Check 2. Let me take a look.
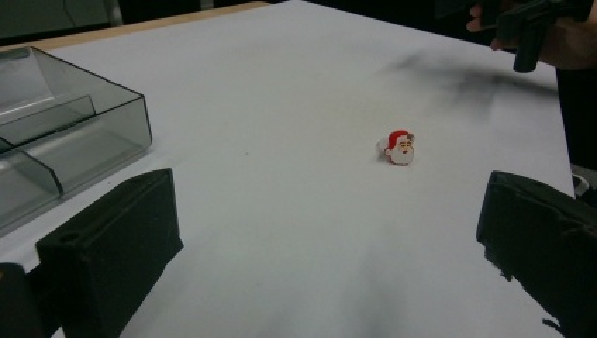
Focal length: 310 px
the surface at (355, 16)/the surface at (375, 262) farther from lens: The surface at (355, 16)
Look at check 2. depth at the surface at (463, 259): 7 in
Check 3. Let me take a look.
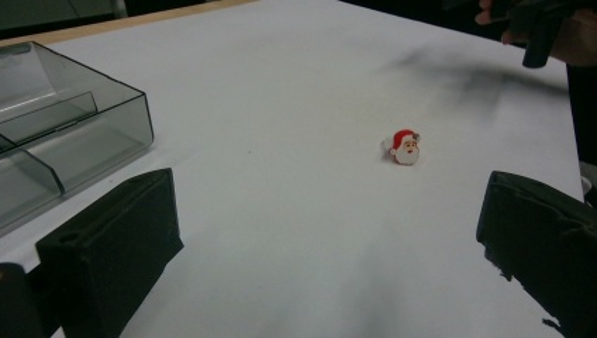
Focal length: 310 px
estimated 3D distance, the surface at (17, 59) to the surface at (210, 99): 5 in
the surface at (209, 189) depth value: 8 in
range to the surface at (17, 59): 9 in
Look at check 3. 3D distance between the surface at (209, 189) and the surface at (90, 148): 3 in
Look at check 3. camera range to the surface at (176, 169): 8 in
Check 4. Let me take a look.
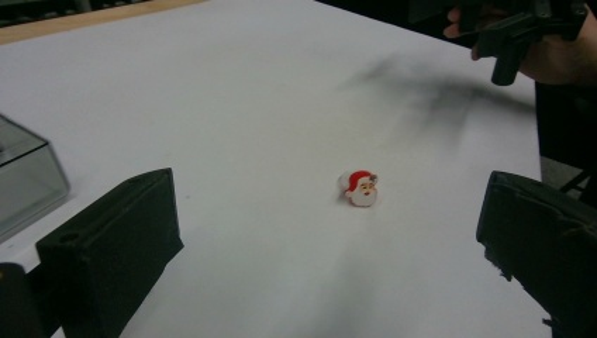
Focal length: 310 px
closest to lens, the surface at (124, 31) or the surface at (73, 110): The surface at (73, 110)
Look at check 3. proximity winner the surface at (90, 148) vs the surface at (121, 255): The surface at (121, 255)
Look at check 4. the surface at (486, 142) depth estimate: 12 in
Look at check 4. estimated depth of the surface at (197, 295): 6 in
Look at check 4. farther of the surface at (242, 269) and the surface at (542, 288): The surface at (242, 269)
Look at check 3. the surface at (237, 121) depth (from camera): 10 in
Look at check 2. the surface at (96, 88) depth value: 8 in
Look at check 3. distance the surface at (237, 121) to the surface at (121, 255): 8 in
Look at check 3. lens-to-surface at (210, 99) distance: 11 in
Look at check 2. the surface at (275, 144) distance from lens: 9 in
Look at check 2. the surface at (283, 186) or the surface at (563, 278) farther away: The surface at (283, 186)
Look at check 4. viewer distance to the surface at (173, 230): 3 in
